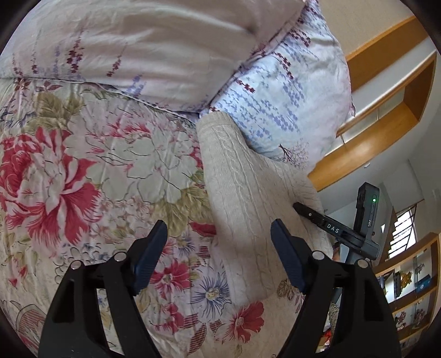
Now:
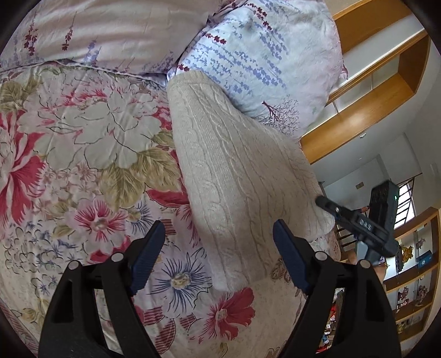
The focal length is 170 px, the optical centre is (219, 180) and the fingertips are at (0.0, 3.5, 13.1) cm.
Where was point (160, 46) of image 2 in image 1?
[198, 89]
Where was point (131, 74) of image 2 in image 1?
[169, 110]
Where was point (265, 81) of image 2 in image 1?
[283, 127]
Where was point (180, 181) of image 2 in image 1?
[212, 215]
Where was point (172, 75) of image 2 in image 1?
[203, 115]
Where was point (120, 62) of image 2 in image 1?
[162, 99]
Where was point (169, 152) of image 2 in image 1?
[205, 190]
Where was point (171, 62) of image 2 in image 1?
[204, 104]
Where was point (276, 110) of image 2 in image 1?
[290, 151]
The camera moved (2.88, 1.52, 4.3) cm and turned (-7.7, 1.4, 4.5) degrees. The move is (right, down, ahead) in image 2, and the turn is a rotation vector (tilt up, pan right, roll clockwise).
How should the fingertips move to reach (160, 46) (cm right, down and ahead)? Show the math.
Same point in image 1: (198, 89)
Lens distortion: too large to triangulate
Depth by eye ≈ 15.9 cm
Right of the camera ≈ -7.8 cm
Down from the camera ≈ -17.5 cm
Offset = (right, down, depth) - fingertips = (-7.8, -17.5, 15.9) - (0.0, 3.5, 13.1) = (-7.8, -21.0, 2.8) cm
Would the fingertips close on that exact spot? no
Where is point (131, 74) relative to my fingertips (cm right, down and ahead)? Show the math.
Same point in image 1: (169, 110)
Lens distortion: too large to triangulate
Depth by eye ≈ 17.8 cm
Right of the camera ≈ -12.1 cm
Down from the camera ≈ -14.6 cm
Offset = (right, down, depth) - fingertips = (-12.1, -14.6, 17.8) - (0.0, 3.5, 13.1) = (-12.1, -18.1, 4.7) cm
Would the fingertips close on that exact spot? no
